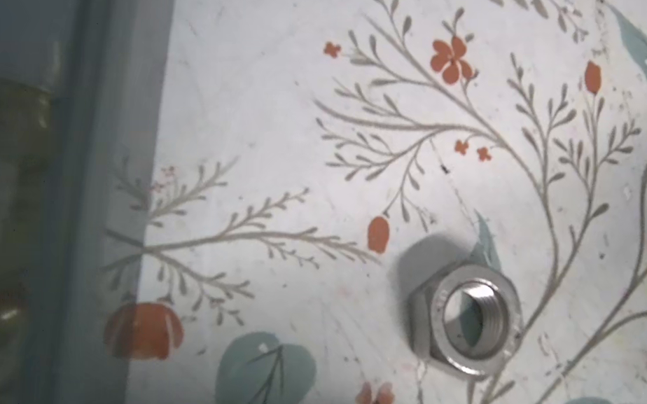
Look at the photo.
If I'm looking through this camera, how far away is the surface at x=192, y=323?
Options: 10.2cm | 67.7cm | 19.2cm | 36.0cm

10.2cm

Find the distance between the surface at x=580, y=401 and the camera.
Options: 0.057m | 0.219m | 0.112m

0.112m

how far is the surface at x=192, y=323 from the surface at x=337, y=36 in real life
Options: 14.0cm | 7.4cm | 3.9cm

7.4cm

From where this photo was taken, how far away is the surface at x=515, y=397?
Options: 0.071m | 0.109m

0.109m

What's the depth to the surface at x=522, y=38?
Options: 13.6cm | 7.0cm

13.6cm

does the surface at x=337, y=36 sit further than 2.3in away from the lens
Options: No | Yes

Yes

